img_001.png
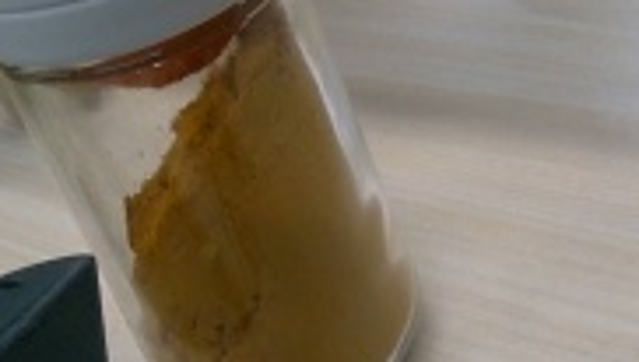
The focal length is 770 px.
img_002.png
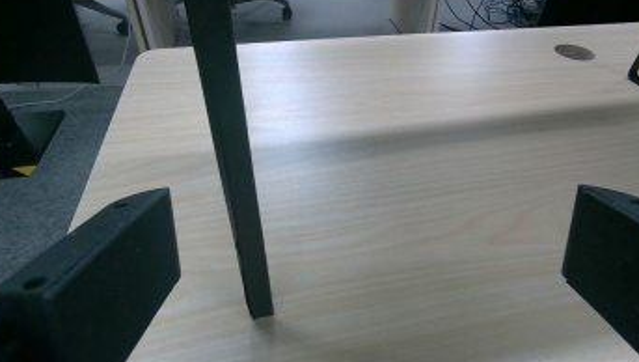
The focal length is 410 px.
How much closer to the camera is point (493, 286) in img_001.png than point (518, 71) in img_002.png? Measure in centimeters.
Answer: 26.6
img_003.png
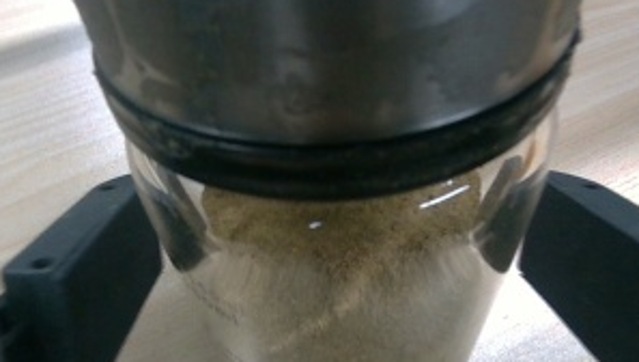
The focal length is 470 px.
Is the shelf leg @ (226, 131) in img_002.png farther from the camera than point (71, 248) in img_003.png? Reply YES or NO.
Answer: YES
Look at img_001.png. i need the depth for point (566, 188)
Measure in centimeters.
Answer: 19.6
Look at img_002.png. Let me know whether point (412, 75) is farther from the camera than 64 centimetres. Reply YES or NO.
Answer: NO
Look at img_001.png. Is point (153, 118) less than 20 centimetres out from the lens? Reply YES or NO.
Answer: YES
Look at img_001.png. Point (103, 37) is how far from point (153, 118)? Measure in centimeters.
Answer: 1.4
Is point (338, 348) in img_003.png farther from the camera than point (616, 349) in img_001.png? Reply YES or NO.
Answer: NO
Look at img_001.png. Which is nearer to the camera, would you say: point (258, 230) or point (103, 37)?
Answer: point (103, 37)
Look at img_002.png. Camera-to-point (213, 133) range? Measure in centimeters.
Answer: 14.2
